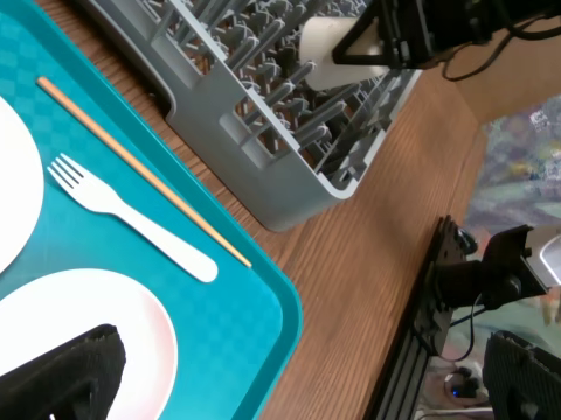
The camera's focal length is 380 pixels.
how far is the white fork @ column 87, row 188 in front of gripper along the direction its pointing
Answer in a sentence.

Counting only the direction the gripper points, the white fork @ column 87, row 188 is ahead of the jaw tips by 0.205 m.

Would you say the bare wooden chopstick @ column 42, row 81 is less than 0.15 m from the gripper's fingertips? Yes or no?

No.

how far forward along the gripper's axis is the white plate @ column 76, row 299 relative to the finger tips
Answer in a sentence.

Projected onto the approach axis, the distance from the fingertips to the white plate @ column 76, row 299 comes to 0.124 m.

Going 0.4 m along the direction the fingers point: short of the smooth teal plastic tray @ column 235, row 315 still? Yes or no?

No.

To grab the smooth teal plastic tray @ column 235, row 315, do I steer left or right? Answer in a sentence.

To line up with the smooth teal plastic tray @ column 235, row 315, the gripper must shift left.

To grab the white fork @ column 87, row 188, do I steer left or right? Answer in a sentence.

The side of the gripper that the white fork @ column 87, row 188 is on is the left.

